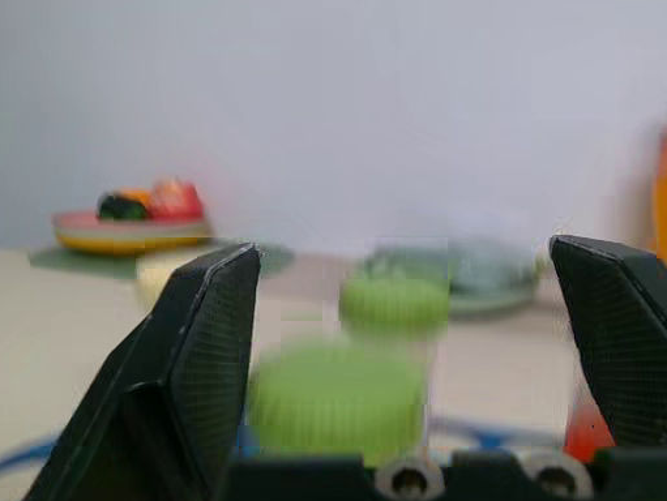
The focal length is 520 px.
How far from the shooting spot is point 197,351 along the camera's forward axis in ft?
0.23

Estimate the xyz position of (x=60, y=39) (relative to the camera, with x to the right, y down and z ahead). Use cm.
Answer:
(-42.6, -33.0, 82.1)

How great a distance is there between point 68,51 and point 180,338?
90.9cm

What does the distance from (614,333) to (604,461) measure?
1.34 inches

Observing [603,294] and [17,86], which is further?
[17,86]

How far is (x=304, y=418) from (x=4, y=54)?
1.00 metres

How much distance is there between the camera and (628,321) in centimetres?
7.1

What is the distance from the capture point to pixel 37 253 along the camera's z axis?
2.303 feet

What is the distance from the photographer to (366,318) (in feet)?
0.46

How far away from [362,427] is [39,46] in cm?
95.3

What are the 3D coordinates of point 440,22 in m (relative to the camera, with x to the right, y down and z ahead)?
(0.121, -0.258, 0.577)

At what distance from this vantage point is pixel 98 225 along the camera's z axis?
65.9 cm

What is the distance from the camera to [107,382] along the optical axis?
0.06m

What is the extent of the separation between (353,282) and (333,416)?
6.5 centimetres

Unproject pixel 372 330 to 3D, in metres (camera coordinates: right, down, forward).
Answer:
(0.011, 0.022, 0.141)

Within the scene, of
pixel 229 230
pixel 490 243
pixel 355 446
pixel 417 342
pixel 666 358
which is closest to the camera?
pixel 666 358

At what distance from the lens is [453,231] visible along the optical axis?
2.011 feet

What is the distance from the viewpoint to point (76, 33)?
0.81 metres

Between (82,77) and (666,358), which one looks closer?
(666,358)

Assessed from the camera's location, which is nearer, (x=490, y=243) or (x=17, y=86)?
(x=490, y=243)

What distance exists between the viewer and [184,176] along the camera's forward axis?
0.77 metres

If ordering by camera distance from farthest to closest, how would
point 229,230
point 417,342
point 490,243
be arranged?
point 229,230 > point 490,243 > point 417,342

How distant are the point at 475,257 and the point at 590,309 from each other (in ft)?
1.38
